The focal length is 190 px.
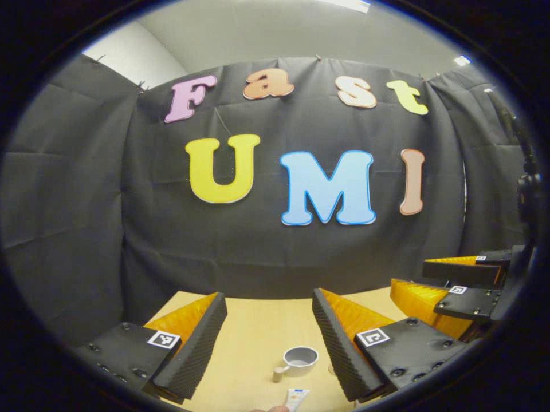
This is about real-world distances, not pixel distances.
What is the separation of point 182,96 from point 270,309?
3.586 ft

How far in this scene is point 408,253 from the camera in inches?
23.59

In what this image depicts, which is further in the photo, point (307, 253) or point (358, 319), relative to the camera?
point (307, 253)

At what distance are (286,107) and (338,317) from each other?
722mm

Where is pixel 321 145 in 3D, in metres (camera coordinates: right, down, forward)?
(0.168, -0.246, 0.606)

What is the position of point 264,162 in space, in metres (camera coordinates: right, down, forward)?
(-0.036, -0.175, 0.633)

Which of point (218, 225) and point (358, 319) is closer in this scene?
point (358, 319)

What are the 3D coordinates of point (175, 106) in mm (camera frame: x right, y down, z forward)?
(-455, -536, 647)

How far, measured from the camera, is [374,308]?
0.46m

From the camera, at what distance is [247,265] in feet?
2.13

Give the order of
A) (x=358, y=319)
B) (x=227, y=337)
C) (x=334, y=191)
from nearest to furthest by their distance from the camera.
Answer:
(x=358, y=319) < (x=227, y=337) < (x=334, y=191)

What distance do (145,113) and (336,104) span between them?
3.031 feet

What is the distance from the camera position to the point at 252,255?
0.65 metres

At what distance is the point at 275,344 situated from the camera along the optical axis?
34.7 centimetres

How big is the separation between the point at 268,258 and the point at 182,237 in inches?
14.38

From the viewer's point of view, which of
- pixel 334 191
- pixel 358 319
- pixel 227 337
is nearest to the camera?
pixel 358 319

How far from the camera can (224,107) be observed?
2.066ft

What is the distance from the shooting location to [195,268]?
0.67 meters

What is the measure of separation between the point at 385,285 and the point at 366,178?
0.51m

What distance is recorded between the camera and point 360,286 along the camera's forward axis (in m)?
0.62

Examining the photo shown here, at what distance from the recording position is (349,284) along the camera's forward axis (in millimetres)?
619

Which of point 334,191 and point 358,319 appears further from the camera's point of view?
point 334,191

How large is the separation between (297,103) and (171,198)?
0.66 m
